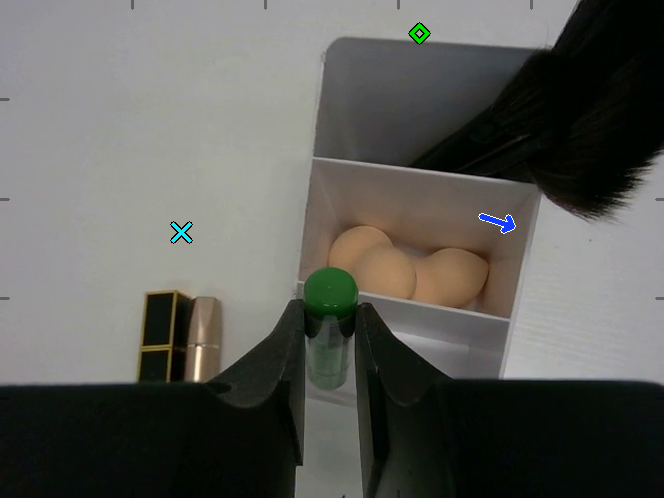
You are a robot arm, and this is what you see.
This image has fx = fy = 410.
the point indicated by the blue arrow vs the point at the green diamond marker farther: the point at the green diamond marker
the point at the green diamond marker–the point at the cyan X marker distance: 10 inches
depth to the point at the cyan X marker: 12 inches
